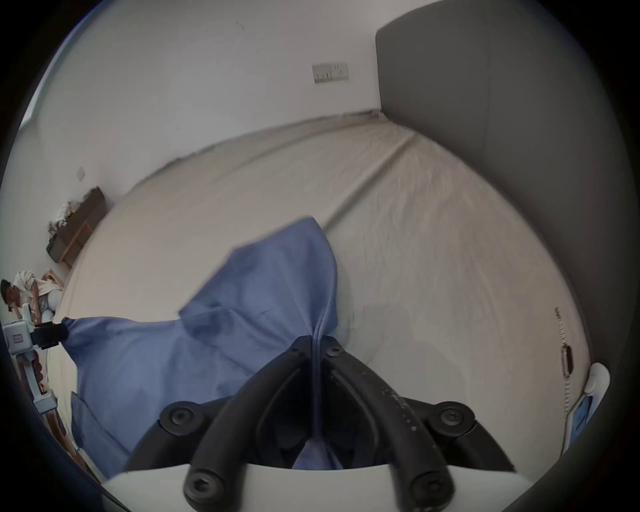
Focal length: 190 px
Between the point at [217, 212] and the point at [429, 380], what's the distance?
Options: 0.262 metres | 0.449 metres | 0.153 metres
0.449 metres
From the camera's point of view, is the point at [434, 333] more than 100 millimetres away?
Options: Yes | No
Yes
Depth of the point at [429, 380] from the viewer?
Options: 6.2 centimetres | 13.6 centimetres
13.6 centimetres
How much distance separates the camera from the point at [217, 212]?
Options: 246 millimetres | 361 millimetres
361 millimetres
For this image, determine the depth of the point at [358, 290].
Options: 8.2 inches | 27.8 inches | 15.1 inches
8.2 inches
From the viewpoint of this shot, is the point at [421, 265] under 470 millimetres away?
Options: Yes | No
Yes
